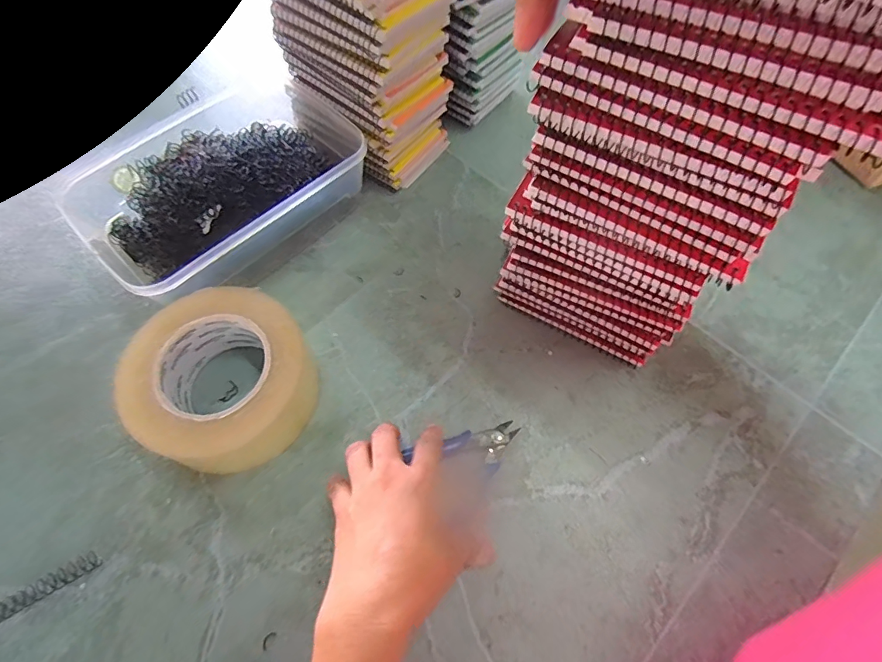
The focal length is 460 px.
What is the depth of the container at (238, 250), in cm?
42.9
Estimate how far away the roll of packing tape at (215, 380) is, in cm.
35.2
